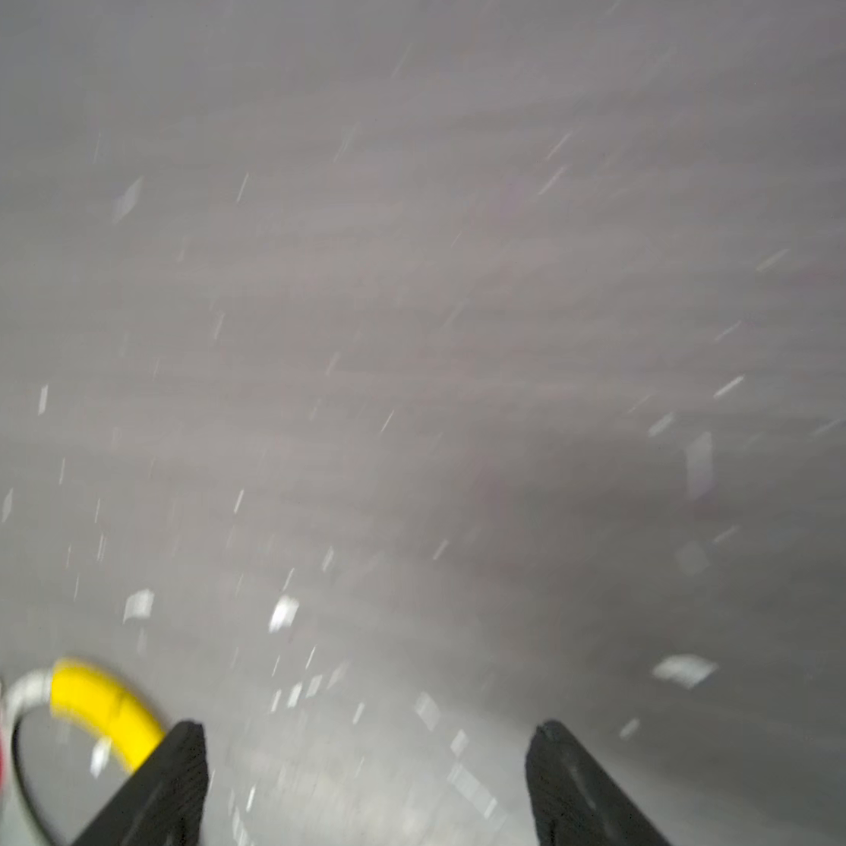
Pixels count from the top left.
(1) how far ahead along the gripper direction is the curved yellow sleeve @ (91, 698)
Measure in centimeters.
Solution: 9.4
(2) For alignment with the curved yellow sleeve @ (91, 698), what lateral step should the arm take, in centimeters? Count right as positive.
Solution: -11.8
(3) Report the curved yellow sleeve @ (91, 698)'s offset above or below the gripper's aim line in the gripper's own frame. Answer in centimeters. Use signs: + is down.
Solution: 10.2
